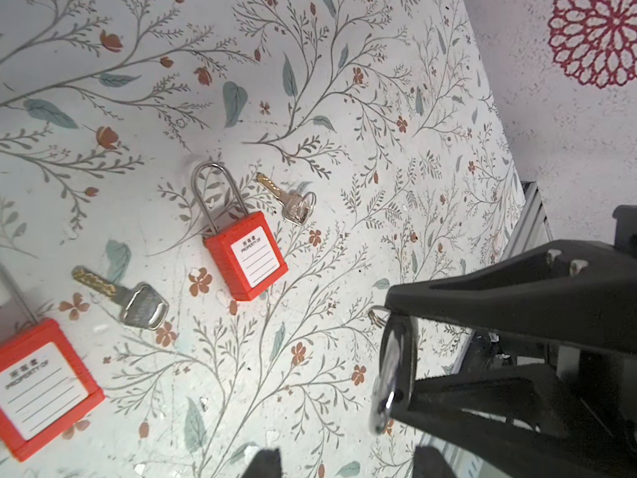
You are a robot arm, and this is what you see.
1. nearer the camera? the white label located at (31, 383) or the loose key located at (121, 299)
white label
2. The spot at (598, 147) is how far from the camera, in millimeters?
609
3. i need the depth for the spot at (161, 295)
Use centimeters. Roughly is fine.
24
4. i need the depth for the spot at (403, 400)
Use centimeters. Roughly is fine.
13
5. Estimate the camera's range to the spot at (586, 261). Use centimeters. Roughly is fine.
12
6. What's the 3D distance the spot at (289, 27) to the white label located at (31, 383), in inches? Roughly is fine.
11
